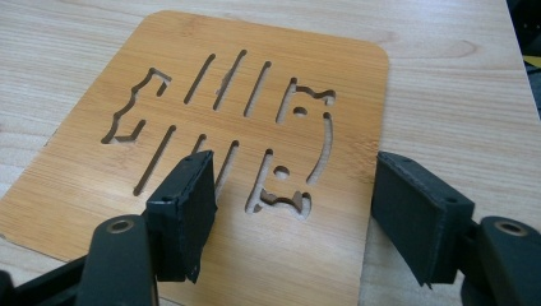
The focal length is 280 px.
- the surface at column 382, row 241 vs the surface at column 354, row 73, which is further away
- the surface at column 354, row 73
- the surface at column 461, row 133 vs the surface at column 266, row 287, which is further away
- the surface at column 461, row 133
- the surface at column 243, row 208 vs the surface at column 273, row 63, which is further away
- the surface at column 273, row 63
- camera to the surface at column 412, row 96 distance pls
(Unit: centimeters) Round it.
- 13 centimeters
